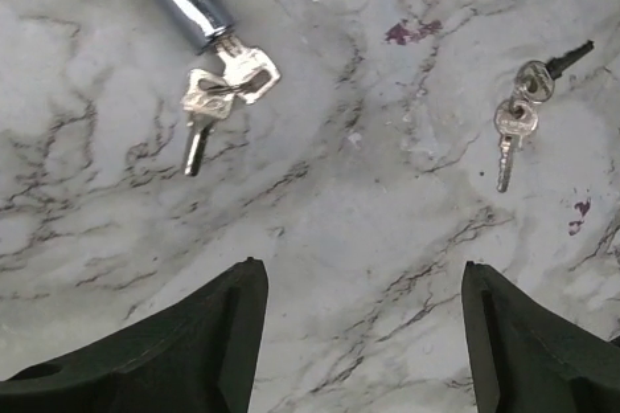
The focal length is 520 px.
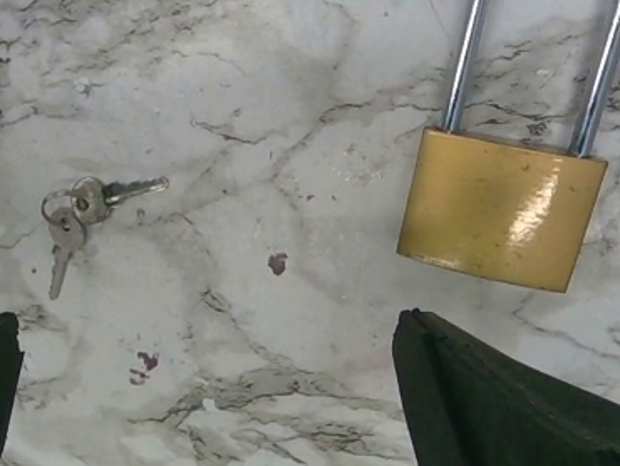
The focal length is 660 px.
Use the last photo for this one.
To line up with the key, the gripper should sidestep left.
